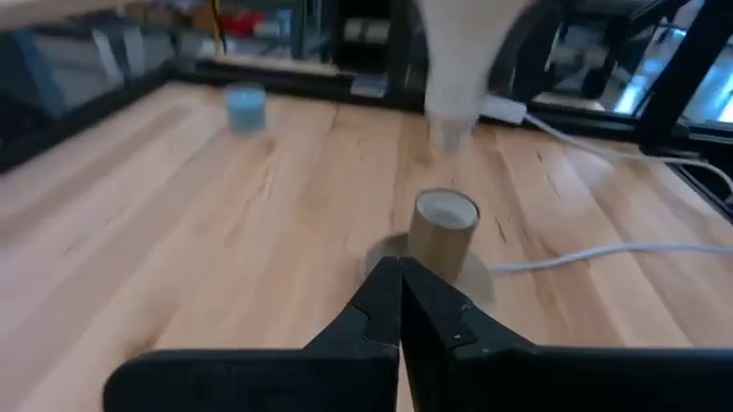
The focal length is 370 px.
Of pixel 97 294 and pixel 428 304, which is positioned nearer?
pixel 428 304

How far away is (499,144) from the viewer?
19.74 inches

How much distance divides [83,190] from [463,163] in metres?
0.40

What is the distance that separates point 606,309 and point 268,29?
216.6 centimetres

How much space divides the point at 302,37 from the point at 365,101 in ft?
4.33

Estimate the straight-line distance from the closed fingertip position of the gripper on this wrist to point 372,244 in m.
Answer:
0.21

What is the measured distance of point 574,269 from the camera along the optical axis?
313mm

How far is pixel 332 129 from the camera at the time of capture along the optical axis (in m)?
0.49

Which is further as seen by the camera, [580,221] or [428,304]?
[580,221]

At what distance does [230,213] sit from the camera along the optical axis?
33.1 centimetres

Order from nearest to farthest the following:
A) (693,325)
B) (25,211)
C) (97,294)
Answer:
(97,294), (693,325), (25,211)

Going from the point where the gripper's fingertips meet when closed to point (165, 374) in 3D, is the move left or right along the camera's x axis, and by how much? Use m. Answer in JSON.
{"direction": "left", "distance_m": 0.029}

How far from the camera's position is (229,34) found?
205.4 centimetres

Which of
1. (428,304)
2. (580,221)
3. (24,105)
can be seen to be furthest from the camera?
(24,105)

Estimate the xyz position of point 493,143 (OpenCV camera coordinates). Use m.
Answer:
(0.167, -0.090, 0.503)

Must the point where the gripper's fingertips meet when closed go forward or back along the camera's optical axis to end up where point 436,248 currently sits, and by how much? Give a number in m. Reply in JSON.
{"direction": "forward", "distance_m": 0.125}

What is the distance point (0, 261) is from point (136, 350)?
5.54 inches

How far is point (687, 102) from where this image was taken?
0.50 m

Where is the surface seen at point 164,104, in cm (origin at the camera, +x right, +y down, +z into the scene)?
(-28.2, -14.5, 50.5)

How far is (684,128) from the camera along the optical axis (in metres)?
0.53

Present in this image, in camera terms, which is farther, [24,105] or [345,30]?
[24,105]

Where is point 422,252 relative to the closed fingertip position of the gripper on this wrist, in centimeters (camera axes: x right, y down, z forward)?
(2.4, 0.8, 13.0)

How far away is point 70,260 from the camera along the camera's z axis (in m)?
0.27

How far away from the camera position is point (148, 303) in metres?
0.25

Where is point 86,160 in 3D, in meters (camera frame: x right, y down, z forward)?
(-0.292, -0.051, 0.379)

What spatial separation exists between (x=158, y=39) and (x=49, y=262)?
101.13 inches
